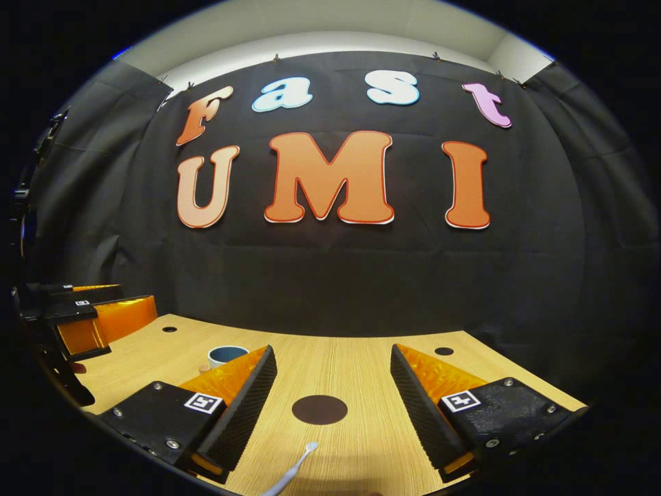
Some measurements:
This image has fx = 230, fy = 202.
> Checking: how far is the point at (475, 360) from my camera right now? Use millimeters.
356 millimeters
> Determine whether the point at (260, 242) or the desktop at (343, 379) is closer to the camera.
the desktop at (343, 379)
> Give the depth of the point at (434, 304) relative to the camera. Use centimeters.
54.2 centimeters
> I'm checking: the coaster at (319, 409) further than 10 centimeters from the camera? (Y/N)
Y
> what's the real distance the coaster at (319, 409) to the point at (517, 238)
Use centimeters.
70.5 centimeters
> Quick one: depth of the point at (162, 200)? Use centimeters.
65.7 centimeters
